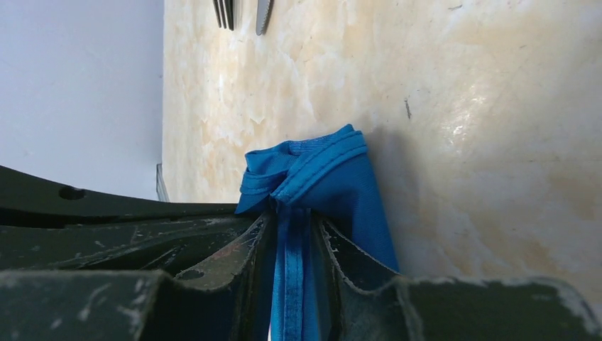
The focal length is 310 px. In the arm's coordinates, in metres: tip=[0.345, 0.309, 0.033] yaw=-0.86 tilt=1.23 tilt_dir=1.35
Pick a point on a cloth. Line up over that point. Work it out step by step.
Cloth: at (310, 174)
Spot straight below the gripper: (320, 212)
Offset right in the picture ≈ 0.033 m (measured in the arm's xy plane; from this camera angle, the point appears left of the landing spot)
Offset up in the picture ≈ 0.020 m
Picture right, in the arm's axes = (cos(yaw), sin(yaw)) = (cos(-0.86), sin(-0.86)) = (0.652, -0.758)
Picture up, in the arm's axes = (-sin(yaw), cos(yaw)) = (0.758, 0.652)
Move = offset right × picture right + offset up × picture up = 0.033 × (0.652, -0.758) + 0.020 × (0.758, 0.652) = (0.037, -0.012) m
Goal = tip + move = (0.345, 0.309) + (0.037, -0.012) = (0.382, 0.297) m
Distance to move = √(0.037² + (-0.012)²) = 0.039 m
Lined up before the move (within 0.02 m)? 0.039 ≥ 0.02, so no
